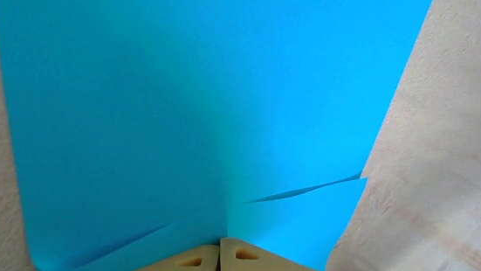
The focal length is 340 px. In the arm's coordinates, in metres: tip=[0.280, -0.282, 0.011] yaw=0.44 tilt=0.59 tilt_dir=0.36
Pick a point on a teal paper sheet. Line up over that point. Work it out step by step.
Teal paper sheet: at (198, 70)
Going straight down, the gripper lands at: (214, 254)
Error right in the image ~ -0.004 m
Error up in the image ~ 0.054 m
Image right, in the arm's axes = (cos(yaw), sin(yaw)) = (cos(0.44), sin(0.44)) = (0.905, 0.426)
Image up, in the arm's axes = (-sin(yaw), cos(yaw)) = (-0.426, 0.905)
Move = error right * image right + error up * image up = -0.004 * (0.905, 0.426) + 0.054 * (-0.426, 0.905) = (-0.027, 0.047) m
New position = tip + move = (0.280, -0.282) + (-0.027, 0.047) = (0.253, -0.235) m
Distance to move = sqrt((-0.027)**2 + 0.047**2) = 0.054 m
Already lined up (within 0.02 m)? 0.054 >= 0.02, so no
